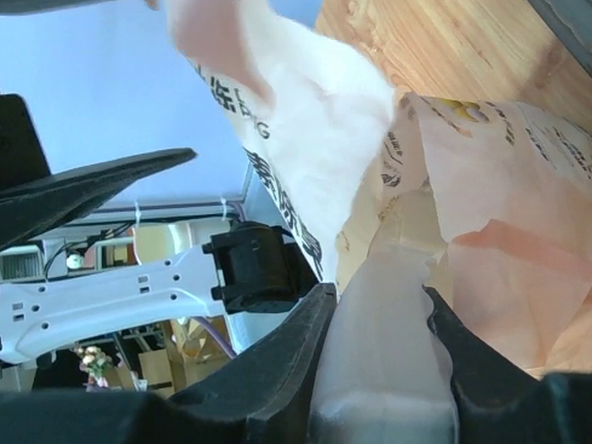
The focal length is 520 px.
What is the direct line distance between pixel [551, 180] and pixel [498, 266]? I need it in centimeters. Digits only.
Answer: 5.3
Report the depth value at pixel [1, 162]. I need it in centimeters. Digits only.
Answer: 23.9
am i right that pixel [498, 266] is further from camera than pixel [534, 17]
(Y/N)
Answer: N
